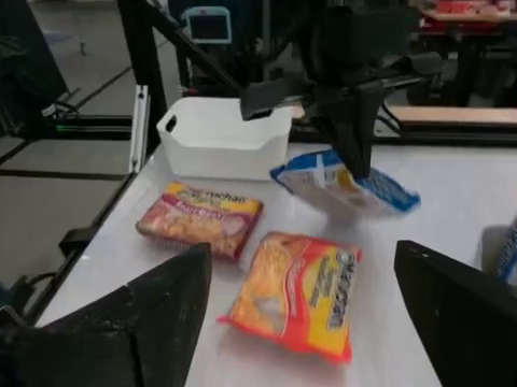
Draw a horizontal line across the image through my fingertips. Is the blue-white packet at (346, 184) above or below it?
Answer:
Above.
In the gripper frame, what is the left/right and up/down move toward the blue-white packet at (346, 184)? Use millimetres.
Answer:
67 millimetres to the right / 57 millimetres down.
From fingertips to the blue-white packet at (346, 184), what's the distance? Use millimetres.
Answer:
252 millimetres.
